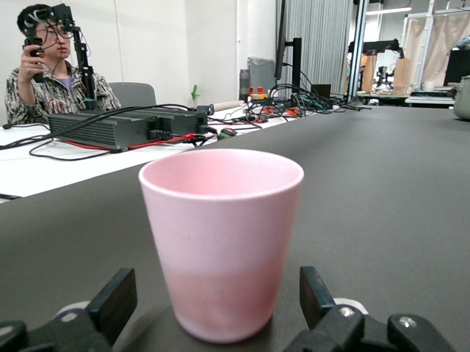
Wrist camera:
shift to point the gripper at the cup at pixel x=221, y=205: 0.5 cm to the right and 5.8 cm up
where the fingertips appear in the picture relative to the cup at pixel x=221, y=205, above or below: below
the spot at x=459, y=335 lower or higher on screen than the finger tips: lower
